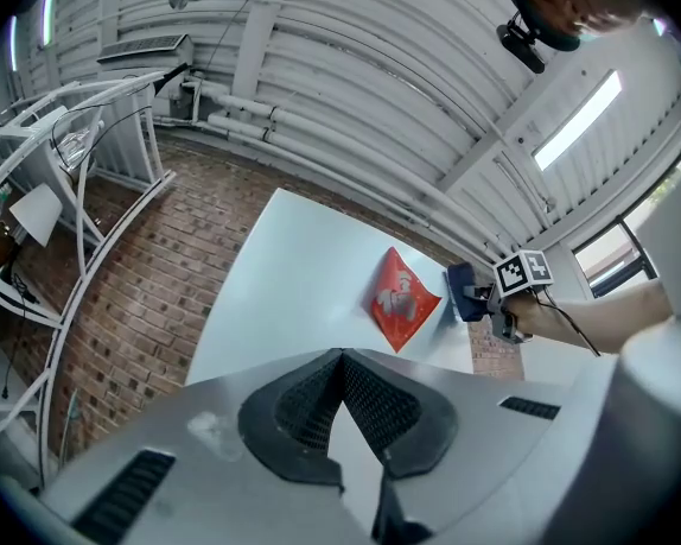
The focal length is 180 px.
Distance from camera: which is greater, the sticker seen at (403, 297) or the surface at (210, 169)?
the surface at (210, 169)
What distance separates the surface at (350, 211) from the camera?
approximately 136.2 cm
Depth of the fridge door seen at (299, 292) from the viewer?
approximately 23.9 cm
